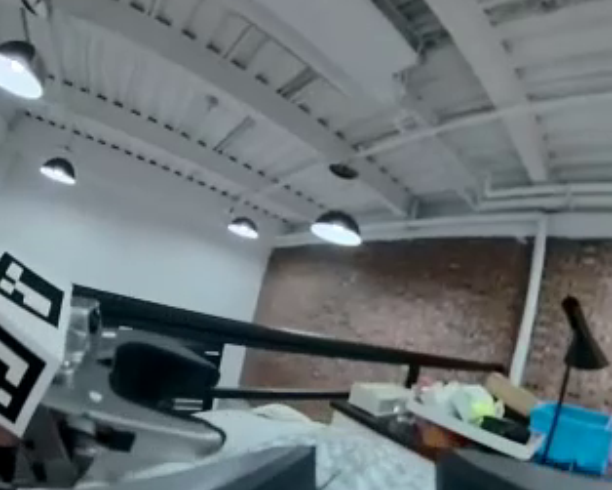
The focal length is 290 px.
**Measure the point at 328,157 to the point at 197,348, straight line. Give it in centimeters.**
Approximately 534.4 centimeters.

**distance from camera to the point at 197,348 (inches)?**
Approximately 254.3 inches.

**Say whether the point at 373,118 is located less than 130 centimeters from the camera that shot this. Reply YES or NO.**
NO.

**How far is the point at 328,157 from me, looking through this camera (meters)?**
Approximately 3.168 meters.

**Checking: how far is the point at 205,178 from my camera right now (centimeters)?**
Approximately 573.7 centimeters.

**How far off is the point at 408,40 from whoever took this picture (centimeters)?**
Approximately 159.6 centimeters.

